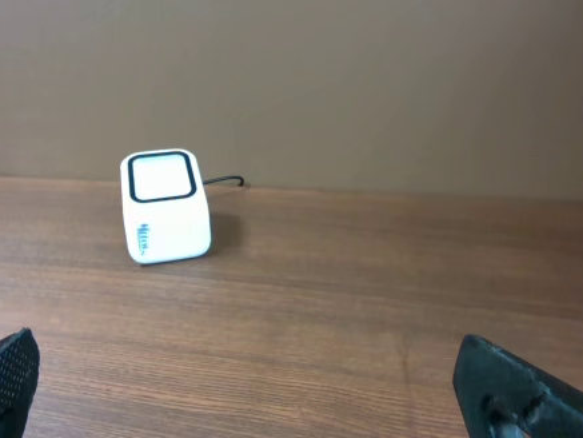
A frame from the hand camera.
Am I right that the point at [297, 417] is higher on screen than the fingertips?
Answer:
No
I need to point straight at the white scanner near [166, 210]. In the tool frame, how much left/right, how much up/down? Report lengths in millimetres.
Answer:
Left by 88 millimetres / down by 134 millimetres
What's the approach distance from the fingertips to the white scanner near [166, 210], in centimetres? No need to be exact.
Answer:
About 34 centimetres
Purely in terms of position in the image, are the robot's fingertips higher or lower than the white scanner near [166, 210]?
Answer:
Lower
